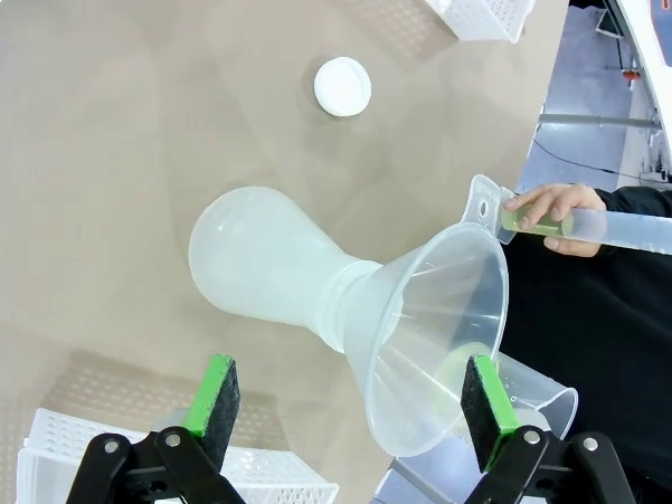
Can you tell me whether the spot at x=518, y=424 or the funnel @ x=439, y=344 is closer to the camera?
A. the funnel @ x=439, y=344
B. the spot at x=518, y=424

B

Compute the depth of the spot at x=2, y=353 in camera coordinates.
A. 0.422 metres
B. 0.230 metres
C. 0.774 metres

B

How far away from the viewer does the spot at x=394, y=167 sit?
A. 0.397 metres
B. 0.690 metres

A

